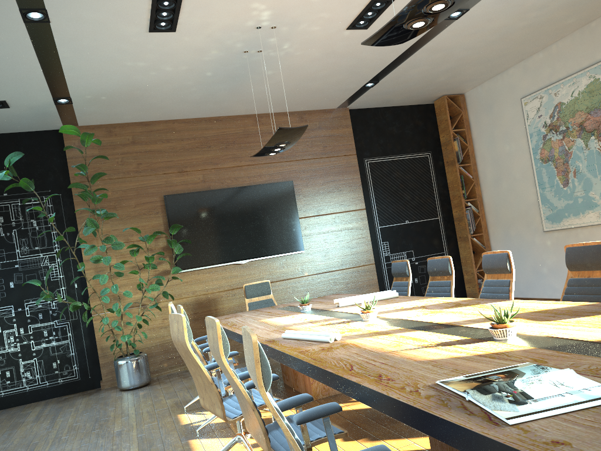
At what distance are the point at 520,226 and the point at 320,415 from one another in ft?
23.2

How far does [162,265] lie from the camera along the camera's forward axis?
25.1 ft

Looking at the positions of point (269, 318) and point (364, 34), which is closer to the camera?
point (269, 318)

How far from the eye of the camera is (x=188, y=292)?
304 inches

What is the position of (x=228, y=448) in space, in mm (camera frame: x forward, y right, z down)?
(3576, -499, 1367)

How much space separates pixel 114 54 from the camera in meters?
5.32

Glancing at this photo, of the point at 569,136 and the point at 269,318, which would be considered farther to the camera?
the point at 569,136

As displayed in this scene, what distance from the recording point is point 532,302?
3.55 meters

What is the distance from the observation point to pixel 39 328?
23.4 feet

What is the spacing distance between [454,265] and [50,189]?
671 cm

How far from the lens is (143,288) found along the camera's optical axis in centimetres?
753

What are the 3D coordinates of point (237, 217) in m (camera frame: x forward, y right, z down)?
(7.97, -0.97, -0.49)

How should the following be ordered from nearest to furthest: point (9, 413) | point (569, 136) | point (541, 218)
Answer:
point (9, 413) → point (569, 136) → point (541, 218)

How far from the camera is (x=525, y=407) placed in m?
1.55

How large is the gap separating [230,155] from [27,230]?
307 cm

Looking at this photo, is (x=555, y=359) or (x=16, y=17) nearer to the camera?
(x=555, y=359)

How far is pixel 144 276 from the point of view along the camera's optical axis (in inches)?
297

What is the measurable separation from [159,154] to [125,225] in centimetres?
116

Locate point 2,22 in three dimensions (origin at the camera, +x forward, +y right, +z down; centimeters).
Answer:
(436, -250, -191)

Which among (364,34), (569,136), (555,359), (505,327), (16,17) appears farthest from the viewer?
(569,136)

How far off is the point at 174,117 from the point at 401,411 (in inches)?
268

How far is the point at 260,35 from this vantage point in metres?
5.44

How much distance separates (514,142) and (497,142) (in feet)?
1.21
